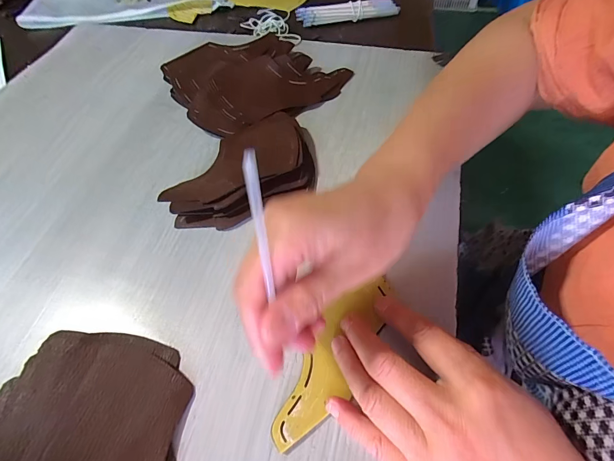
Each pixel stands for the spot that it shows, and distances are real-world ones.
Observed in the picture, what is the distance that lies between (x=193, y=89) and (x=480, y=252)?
0.424 meters

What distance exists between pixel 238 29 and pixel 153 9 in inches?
6.24

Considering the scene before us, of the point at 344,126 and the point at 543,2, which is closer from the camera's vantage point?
the point at 543,2

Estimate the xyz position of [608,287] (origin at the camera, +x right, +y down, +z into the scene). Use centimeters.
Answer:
(17.7, 3.4, 19.8)

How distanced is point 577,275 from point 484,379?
0.340 ft

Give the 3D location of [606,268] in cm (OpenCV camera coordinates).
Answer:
(18.0, 2.3, 20.3)

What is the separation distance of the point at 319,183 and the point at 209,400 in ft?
0.671

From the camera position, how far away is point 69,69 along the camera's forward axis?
453 millimetres

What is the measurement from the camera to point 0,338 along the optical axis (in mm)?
258

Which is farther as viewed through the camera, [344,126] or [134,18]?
[134,18]

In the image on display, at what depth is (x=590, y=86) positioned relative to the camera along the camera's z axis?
0.838ft

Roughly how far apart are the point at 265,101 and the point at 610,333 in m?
0.344

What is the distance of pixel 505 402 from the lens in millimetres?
172

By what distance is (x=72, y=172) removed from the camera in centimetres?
35.4

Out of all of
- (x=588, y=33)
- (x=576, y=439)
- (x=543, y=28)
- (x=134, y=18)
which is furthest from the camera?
(x=134, y=18)

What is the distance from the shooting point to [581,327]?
0.205 m

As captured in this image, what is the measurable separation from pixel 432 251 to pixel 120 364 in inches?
9.71

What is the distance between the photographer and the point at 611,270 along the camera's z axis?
19.9 centimetres

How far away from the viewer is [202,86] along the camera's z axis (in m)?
0.370

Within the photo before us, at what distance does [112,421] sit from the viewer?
21.2cm

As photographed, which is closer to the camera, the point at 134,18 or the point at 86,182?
the point at 86,182

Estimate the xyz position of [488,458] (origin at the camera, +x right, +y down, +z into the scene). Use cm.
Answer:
(8.9, 11.1, 16.4)

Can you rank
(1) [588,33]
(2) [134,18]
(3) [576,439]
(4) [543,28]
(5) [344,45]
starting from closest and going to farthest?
(3) [576,439]
(1) [588,33]
(4) [543,28]
(5) [344,45]
(2) [134,18]
